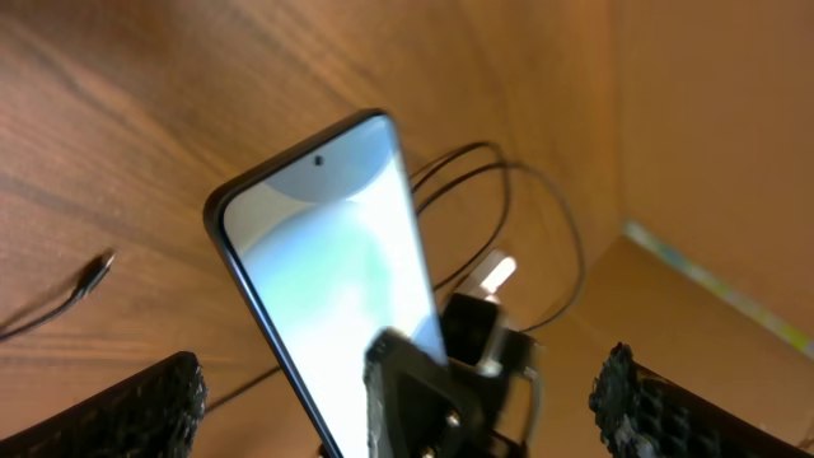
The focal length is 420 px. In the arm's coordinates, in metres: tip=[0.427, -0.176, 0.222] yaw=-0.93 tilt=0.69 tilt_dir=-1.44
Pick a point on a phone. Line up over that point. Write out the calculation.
Phone: at (309, 220)
Spot straight below the gripper: (299, 237)
Gap right in the picture ≈ 0.005 m
Gap up in the picture ≈ 0.003 m
Picture right, in the arm's axes = (cos(yaw), sin(yaw)) = (cos(-0.93), sin(-0.93)) = (0.598, -0.802)
Picture up, in the arm's axes = (-sin(yaw), cos(yaw)) = (0.802, 0.598)
Move = gap right × picture right + gap up × picture up = 0.005 × (0.598, -0.802) + 0.003 × (0.802, 0.598) = (0.005, -0.002) m
Goal = tip + move = (0.427, -0.176) + (0.005, -0.002) = (0.432, -0.178) m
Distance to move = √(0.005² + (-0.002)²) = 0.005 m
Lined up to begin with (within 0.02 m)? 0.005 < 0.02, so yes
